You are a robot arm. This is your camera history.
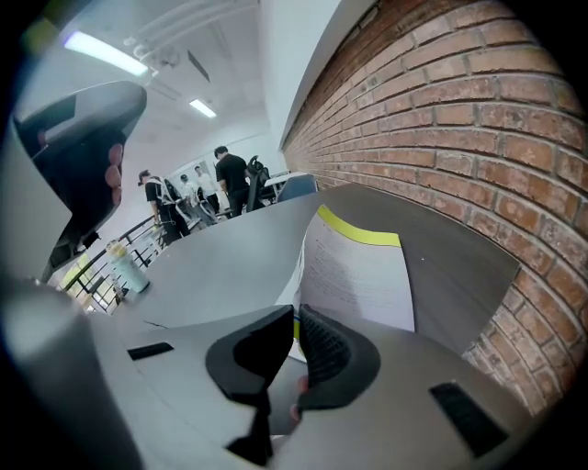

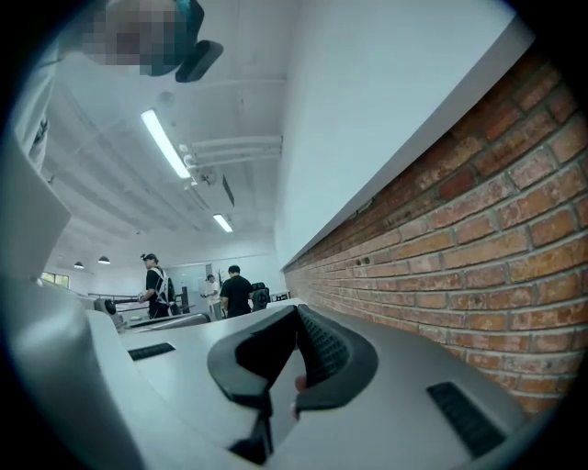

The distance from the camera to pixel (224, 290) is 79.4 inches.
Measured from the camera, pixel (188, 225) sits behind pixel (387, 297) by 151.8 inches.
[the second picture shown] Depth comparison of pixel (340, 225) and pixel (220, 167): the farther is pixel (220, 167).
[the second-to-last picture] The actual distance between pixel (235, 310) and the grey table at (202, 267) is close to 9.7 inches.
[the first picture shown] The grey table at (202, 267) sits 15.1 inches from the camera.
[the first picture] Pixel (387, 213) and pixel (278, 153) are 190.6 inches apart.
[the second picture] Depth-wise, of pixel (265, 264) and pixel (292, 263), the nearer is pixel (292, 263).
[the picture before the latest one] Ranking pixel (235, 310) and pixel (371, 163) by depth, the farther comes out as pixel (371, 163).
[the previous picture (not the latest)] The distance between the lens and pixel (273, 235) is 17.4 inches.
